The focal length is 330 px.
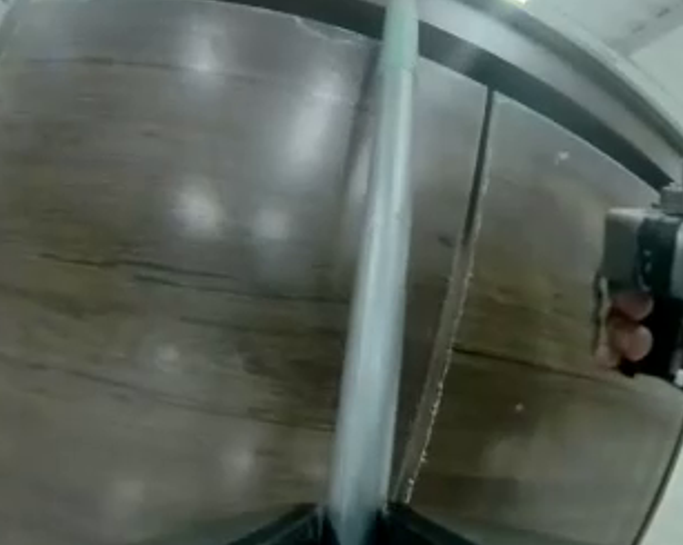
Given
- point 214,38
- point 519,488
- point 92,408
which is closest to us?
point 92,408

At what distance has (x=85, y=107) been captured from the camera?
7.67 inches

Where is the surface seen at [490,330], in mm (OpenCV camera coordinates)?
(115, 42, 241)

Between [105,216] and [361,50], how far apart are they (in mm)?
213

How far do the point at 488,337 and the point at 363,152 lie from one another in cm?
16.3

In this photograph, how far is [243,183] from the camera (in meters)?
0.214

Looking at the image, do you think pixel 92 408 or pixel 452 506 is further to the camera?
pixel 452 506

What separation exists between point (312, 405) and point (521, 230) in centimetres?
21.0

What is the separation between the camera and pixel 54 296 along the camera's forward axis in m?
0.187

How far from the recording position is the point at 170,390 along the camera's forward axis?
0.200 m

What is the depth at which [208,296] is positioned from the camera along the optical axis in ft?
0.678

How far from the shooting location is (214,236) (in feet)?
0.686

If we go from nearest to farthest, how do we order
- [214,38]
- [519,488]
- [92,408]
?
[92,408], [214,38], [519,488]

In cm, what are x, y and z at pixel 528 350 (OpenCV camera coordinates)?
(15.3, 6.0, 24.7)

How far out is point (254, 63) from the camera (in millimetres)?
219

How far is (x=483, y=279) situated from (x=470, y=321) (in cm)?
3.4

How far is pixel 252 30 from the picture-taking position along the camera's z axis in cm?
22.1

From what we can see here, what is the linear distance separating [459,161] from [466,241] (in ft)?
0.202

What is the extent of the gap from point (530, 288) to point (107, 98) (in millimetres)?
342

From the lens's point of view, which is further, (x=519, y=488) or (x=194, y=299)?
(x=519, y=488)

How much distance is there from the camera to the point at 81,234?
0.632ft

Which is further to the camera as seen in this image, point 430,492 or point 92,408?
point 430,492

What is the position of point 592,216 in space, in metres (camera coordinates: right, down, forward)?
(0.229, -0.059, 0.268)
